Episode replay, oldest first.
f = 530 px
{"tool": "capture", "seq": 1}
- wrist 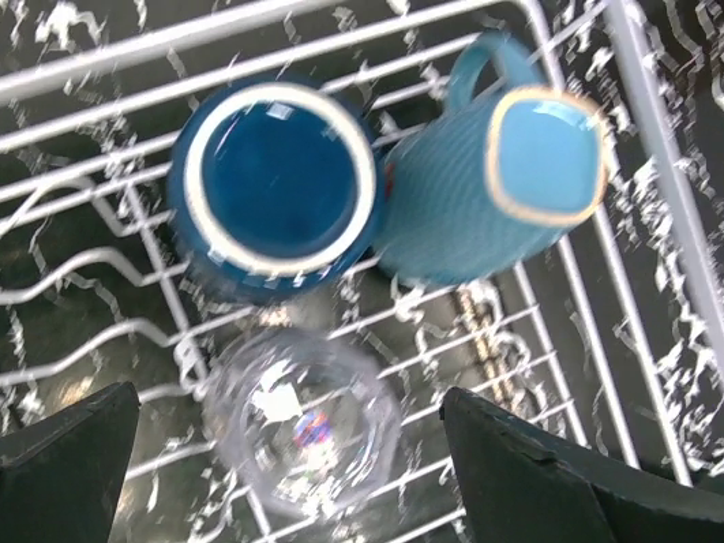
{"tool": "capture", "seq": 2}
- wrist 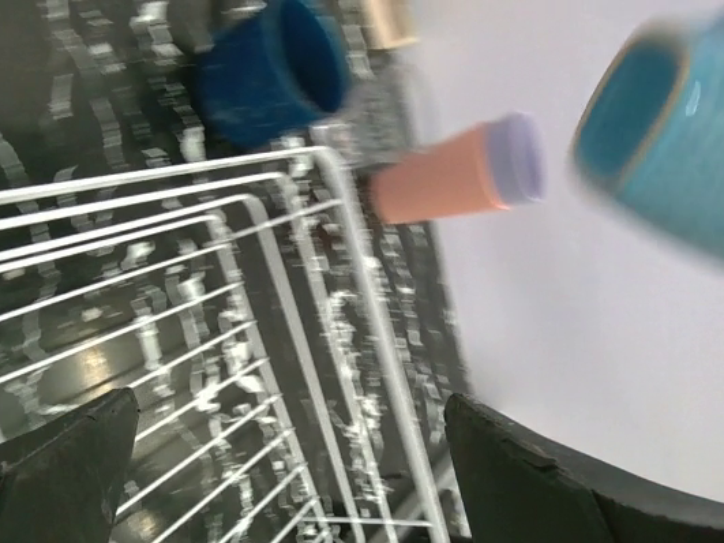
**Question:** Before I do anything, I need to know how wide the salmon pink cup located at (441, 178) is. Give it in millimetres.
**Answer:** 75

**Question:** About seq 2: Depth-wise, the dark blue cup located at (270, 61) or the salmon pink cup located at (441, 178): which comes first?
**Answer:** dark blue cup

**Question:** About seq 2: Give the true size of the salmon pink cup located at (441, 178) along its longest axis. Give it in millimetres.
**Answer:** 177

